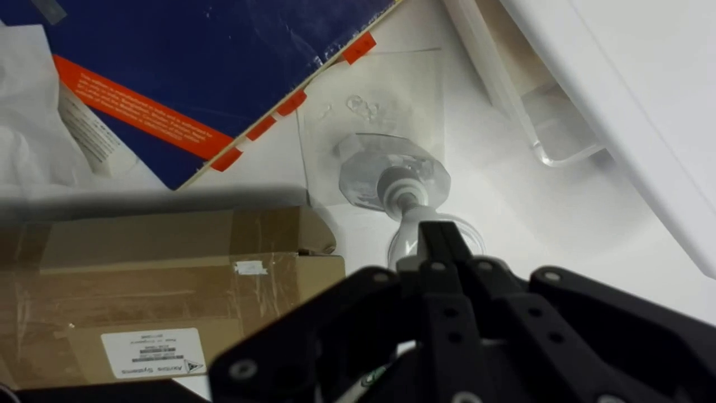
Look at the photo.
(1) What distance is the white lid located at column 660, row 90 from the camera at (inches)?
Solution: 9.4 inches
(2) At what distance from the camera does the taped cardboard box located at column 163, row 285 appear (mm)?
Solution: 318 millimetres
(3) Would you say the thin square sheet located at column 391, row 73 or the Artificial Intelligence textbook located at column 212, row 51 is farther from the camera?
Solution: the thin square sheet
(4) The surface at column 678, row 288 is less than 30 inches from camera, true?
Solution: yes
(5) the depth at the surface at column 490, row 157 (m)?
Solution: 0.371 metres
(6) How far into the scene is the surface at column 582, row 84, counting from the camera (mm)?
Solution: 236 millimetres
